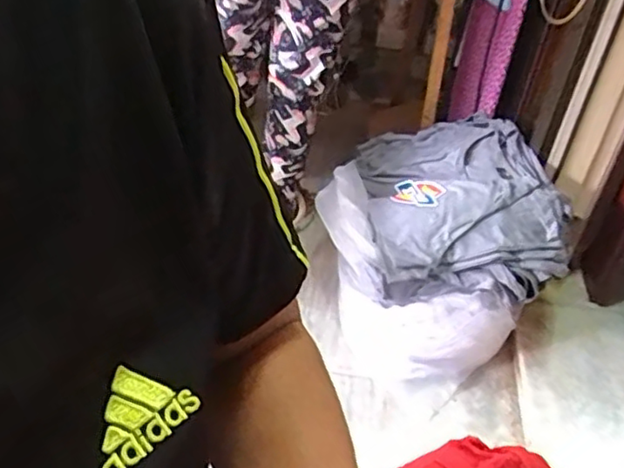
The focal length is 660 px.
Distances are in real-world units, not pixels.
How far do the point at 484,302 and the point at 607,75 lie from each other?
0.581 m

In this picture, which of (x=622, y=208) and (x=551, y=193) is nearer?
(x=551, y=193)

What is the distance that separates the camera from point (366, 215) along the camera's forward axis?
4.794 feet

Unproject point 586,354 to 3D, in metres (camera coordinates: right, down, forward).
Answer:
(0.655, 0.287, 1.560)

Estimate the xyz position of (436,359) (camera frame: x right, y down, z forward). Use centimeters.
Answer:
(29.6, 29.9, 155.6)

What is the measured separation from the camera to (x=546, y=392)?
1.505 meters

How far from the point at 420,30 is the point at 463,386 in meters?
1.425

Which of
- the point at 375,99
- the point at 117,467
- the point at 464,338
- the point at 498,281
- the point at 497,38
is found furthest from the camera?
the point at 375,99

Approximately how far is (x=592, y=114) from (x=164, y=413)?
1.564m

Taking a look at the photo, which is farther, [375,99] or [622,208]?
[375,99]

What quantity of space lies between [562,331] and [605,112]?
0.534m

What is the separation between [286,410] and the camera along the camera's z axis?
12.29 inches

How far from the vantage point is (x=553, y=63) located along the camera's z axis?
4.906 ft

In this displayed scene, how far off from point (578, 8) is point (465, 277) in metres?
0.624

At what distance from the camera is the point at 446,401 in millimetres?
1501

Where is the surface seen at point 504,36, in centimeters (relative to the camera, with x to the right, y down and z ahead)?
(47.6, -48.9, 163.0)

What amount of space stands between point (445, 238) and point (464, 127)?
461mm

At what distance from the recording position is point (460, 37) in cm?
189.3

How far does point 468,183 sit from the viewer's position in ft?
4.905

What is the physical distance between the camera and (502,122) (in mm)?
1632

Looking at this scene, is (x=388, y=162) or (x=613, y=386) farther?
(x=388, y=162)

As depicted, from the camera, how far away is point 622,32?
1.352 metres

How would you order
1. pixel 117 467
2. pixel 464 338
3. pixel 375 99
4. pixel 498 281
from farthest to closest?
pixel 375 99 > pixel 464 338 > pixel 498 281 > pixel 117 467
